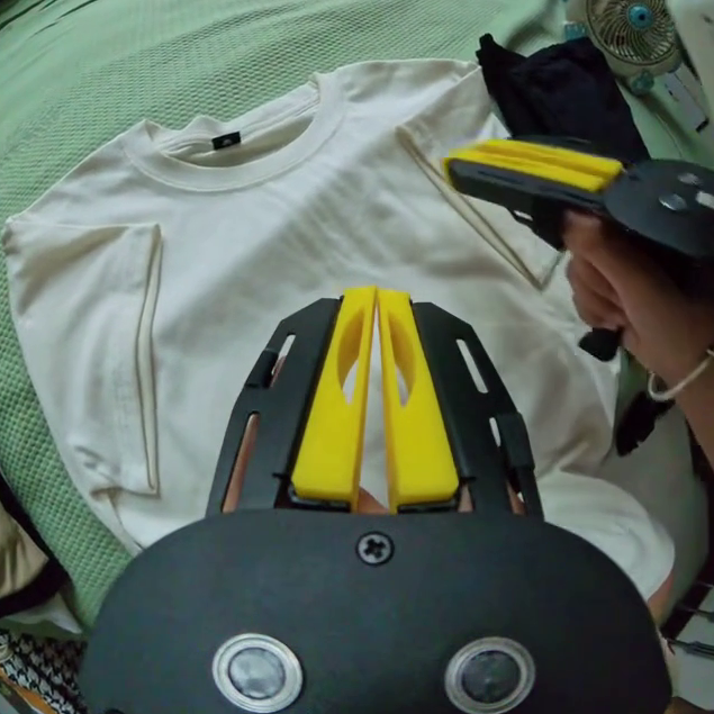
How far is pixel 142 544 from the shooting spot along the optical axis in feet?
0.656

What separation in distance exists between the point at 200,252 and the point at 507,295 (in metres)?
0.247

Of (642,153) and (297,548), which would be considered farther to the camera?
(642,153)

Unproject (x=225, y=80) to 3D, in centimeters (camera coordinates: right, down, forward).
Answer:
(-13.8, -26.3, 21.8)

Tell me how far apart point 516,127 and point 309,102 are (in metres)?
0.220

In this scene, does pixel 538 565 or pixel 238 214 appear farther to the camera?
pixel 238 214

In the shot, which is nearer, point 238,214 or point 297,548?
point 297,548

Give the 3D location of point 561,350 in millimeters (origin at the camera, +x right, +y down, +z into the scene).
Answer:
(179, -1, 241)

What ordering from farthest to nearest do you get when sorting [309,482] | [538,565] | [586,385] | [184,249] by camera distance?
1. [586,385]
2. [184,249]
3. [309,482]
4. [538,565]

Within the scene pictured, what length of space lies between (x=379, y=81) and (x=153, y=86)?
0.773 ft

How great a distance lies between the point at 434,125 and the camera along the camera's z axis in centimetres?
23.4

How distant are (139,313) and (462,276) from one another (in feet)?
0.822

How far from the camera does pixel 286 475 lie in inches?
2.74

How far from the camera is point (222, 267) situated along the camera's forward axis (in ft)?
0.683

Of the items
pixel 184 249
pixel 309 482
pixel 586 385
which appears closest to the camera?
pixel 309 482

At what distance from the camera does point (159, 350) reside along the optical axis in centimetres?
20.1

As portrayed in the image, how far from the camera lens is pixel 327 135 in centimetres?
22.2

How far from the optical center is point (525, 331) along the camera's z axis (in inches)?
9.50

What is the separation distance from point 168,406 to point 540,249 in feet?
1.098

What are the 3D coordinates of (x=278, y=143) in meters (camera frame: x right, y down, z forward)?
(-0.070, -0.175, 0.220)

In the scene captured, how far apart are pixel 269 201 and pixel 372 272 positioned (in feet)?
0.315

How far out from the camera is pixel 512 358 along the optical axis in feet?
0.777

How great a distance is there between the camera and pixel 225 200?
211 millimetres
